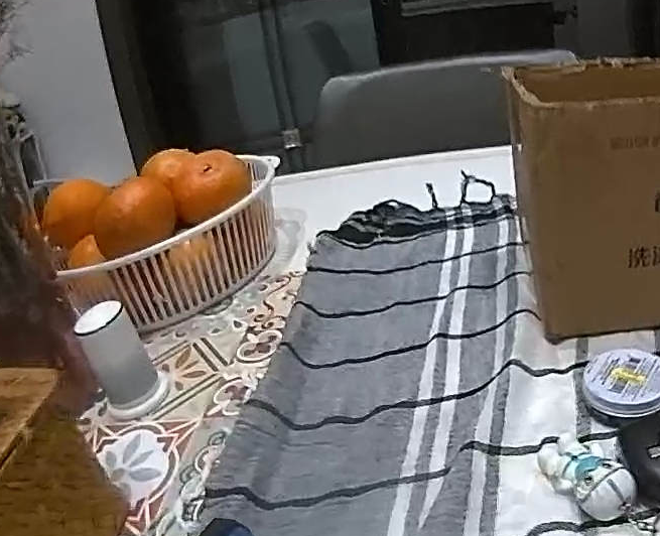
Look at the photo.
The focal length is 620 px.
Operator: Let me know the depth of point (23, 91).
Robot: 176 centimetres.
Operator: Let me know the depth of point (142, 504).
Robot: 34 centimetres.
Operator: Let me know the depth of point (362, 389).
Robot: 38 centimetres.
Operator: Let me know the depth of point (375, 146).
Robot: 81 centimetres.
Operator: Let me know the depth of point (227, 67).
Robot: 176 centimetres.
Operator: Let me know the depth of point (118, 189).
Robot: 49 centimetres.
